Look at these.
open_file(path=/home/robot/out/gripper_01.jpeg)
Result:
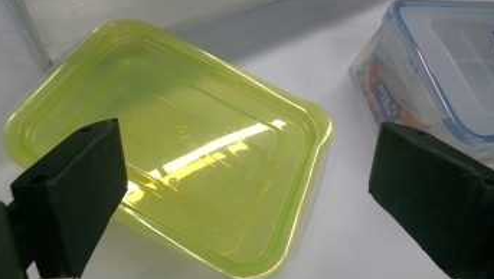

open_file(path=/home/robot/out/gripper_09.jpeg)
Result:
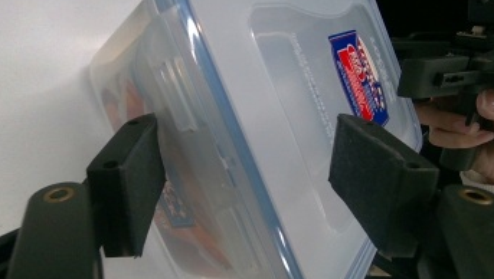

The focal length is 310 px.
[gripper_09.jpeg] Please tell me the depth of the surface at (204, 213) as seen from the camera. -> 3.4 inches
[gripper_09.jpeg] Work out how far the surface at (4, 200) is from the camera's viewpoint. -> 3.7 inches
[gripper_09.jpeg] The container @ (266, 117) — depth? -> 3.4 inches
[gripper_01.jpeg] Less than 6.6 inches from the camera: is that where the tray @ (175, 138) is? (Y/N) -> N
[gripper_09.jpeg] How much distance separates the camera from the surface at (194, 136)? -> 3.0 inches
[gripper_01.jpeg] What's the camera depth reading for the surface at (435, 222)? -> 3.2 inches
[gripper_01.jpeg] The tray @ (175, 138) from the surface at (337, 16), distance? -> 8.5 inches
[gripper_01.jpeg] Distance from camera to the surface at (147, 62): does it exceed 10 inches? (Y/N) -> N
